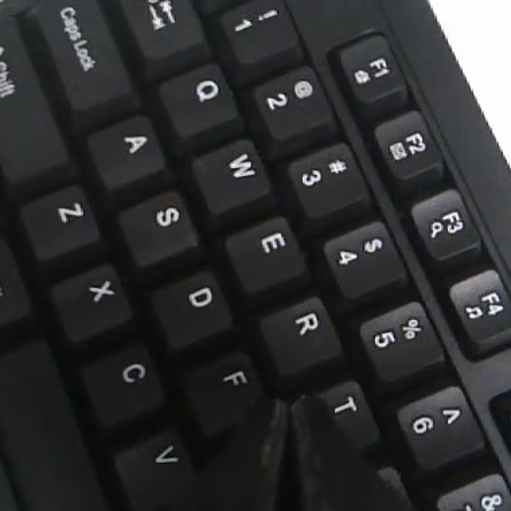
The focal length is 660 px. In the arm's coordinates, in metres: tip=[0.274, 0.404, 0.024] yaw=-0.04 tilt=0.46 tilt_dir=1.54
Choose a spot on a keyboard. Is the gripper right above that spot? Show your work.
Keyboard: pixel (202, 297)
Where the gripper would land: (286, 467)
Error right in the picture ≈ -0.018 m
Error up in the picture ≈ 0.035 m
Picture right, in the arm's axes = (cos(yaw), sin(yaw)) = (cos(-0.04), sin(-0.04)) = (0.999, -0.040)
Picture up, in the arm's axes = (-sin(yaw), cos(yaw)) = (0.040, 0.999)
Move = error right × picture right + error up × picture up = -0.018 × (0.999, -0.040) + 0.035 × (0.040, 0.999) = (-0.017, 0.036) m
Goal = tip + move = (0.274, 0.404) + (-0.017, 0.036) = (0.257, 0.440) m
Distance to move = √((-0.017)² + 0.036²) = 0.040 m
Lined up (within 0.02 m)? 0.040 ≥ 0.02, so no
